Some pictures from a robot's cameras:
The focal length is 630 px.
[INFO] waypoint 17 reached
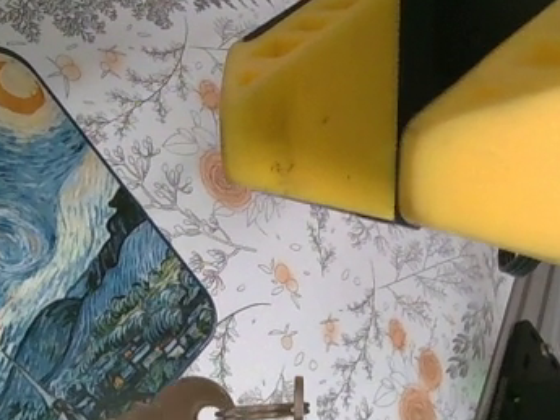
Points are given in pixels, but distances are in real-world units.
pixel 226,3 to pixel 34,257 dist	296 millimetres
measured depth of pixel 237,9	452 millimetres
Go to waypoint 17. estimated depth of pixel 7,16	319 millimetres
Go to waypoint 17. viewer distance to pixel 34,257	197 millimetres
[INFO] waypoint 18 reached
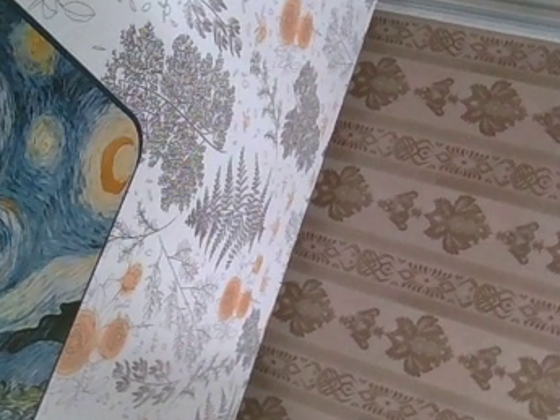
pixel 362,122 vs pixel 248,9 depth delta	320 millimetres
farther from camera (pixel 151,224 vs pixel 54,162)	Pixel 151,224
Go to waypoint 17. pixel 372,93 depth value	146 millimetres
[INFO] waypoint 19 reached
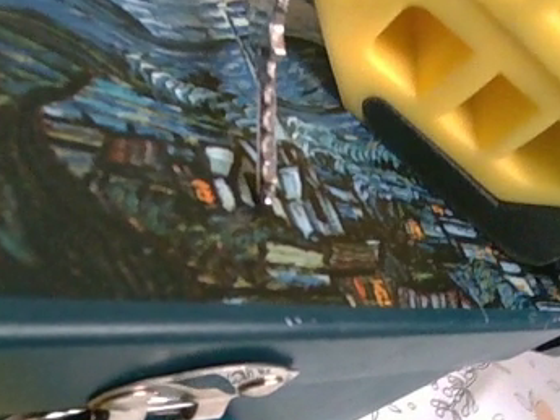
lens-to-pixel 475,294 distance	86 millimetres
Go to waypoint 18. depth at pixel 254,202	546 millimetres
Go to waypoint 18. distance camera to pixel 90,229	207 millimetres
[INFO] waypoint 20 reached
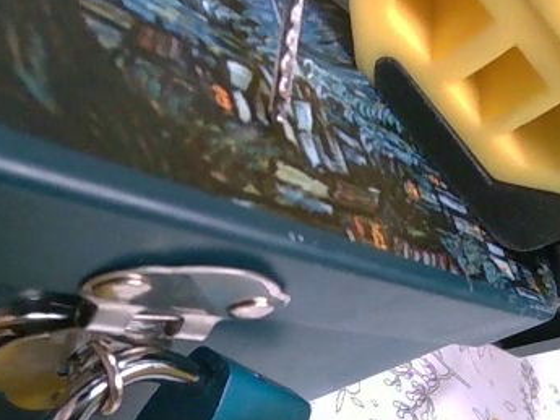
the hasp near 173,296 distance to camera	60 millimetres
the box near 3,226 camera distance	46 millimetres
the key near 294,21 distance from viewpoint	71 millimetres
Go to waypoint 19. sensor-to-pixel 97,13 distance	65 millimetres
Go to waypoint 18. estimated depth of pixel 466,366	662 millimetres
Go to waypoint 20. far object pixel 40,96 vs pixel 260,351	Pixel 260,351
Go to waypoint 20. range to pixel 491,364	269 millimetres
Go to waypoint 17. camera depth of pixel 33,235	200 millimetres
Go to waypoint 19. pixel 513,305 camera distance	92 millimetres
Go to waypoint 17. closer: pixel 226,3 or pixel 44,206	Pixel 44,206
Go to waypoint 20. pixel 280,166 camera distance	63 millimetres
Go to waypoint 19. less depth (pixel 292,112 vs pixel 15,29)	Pixel 15,29
